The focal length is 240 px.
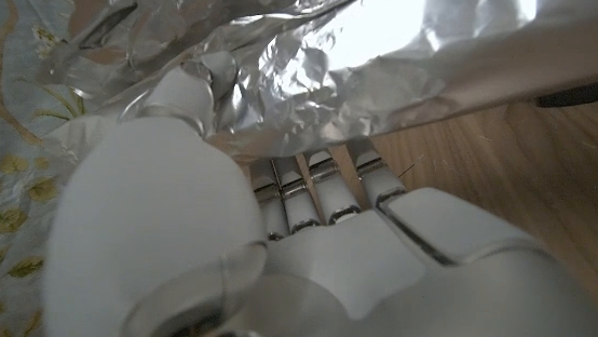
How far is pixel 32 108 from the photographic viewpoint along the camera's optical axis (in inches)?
12.34

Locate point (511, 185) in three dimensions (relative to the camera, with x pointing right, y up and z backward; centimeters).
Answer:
(14.2, -1.0, -17.8)

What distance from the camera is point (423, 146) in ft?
0.849

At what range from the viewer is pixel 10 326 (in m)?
0.260

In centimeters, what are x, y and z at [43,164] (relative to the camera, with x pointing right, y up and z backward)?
(-36.7, 0.5, -31.1)

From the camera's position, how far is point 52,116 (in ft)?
1.091

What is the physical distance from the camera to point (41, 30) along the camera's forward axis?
0.349 meters

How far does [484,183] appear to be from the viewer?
18.8 cm

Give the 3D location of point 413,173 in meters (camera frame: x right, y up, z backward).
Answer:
(0.103, -0.004, -0.230)

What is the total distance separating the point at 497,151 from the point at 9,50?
0.595 m

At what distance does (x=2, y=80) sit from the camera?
29.1 cm

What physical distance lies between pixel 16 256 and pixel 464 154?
0.514 metres

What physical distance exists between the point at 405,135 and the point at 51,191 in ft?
1.592

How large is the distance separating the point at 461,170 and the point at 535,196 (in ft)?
0.156

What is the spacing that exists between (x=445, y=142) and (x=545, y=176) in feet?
0.272

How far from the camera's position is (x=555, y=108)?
0.214 meters

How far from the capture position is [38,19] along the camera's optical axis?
13.74 inches

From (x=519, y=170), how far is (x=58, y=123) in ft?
1.811
